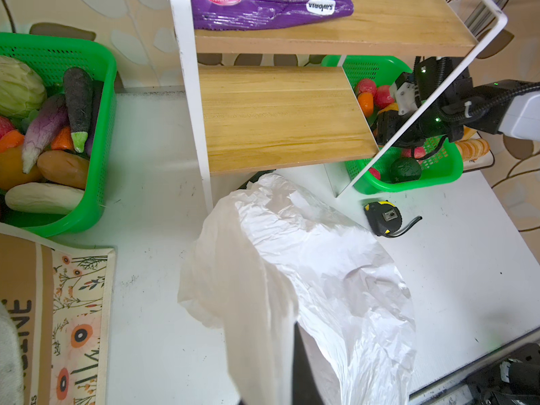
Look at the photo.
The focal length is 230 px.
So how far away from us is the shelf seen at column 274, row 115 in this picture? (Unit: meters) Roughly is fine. 0.37 meters
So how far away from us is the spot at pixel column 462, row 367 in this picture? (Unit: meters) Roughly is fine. 0.41 meters
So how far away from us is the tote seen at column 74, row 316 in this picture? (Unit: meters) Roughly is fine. 0.34 meters
